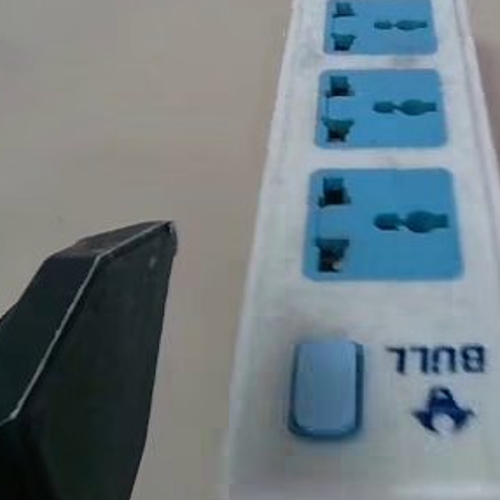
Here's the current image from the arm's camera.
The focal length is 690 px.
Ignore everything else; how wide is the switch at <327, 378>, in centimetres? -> 1.2 cm
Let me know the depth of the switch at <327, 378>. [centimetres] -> 11.7 cm
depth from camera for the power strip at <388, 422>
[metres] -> 0.113 m
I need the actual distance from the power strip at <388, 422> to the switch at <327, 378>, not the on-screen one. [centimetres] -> 1.3 cm
